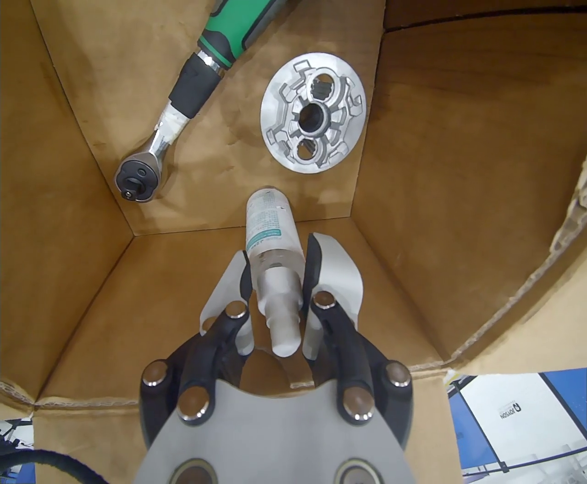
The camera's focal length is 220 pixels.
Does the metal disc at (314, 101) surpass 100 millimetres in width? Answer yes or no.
No.
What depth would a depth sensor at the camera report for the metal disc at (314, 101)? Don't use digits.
One hundred twelve millimetres.
